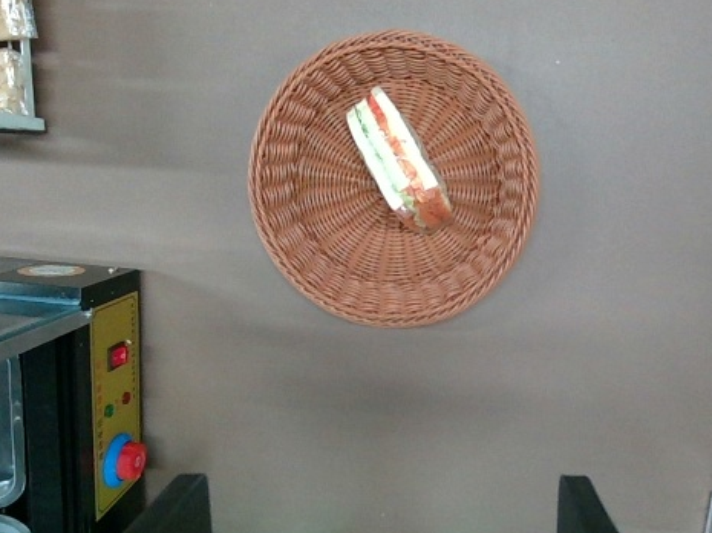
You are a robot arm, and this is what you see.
**Question:** the reddish-brown wicker basket broader than 50 centimetres
Write 1 for yes and 0 for no.
**Answer:** 0

**Question:** What's the length of the vector from the sandwich at (394, 161) to the reddish-brown wicker basket at (307, 227)? Roughly is fine.
**Answer:** 16 centimetres

**Question:** Which of the two, the reddish-brown wicker basket or the sandwich, is further from the camera?
**Answer:** The reddish-brown wicker basket

